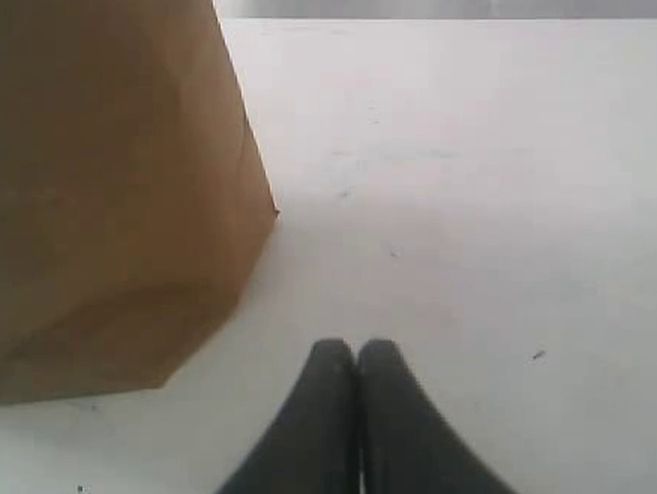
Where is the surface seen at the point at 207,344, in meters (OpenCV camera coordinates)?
(-0.059, 0.048, 0.369)

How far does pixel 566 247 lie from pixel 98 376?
25.1cm

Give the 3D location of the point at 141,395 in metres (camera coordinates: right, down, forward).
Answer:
(-0.085, 0.068, 0.346)

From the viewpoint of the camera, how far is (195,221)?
12.75 inches

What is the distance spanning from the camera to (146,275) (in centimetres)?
31.7

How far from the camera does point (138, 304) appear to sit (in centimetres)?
32.2

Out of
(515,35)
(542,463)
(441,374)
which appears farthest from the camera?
(515,35)

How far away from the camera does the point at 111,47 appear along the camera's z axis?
10.05 inches

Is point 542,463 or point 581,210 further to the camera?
point 581,210

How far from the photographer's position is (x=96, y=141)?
0.270 m

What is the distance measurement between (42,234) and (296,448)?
0.218 meters

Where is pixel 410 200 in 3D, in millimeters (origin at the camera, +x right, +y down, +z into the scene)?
(51, -29, 459)

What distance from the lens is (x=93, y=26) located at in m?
0.247

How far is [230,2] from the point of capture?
0.828 metres

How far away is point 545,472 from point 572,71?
38.7 cm

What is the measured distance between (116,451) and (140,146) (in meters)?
0.132

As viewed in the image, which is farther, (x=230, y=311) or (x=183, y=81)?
(x=230, y=311)

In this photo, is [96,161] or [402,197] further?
[402,197]

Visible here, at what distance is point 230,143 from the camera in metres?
0.354

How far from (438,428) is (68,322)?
248 mm

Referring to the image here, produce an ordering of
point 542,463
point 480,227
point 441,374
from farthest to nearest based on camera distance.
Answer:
point 480,227, point 441,374, point 542,463

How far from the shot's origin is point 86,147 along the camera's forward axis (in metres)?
0.268

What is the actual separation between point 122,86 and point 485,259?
0.223 meters
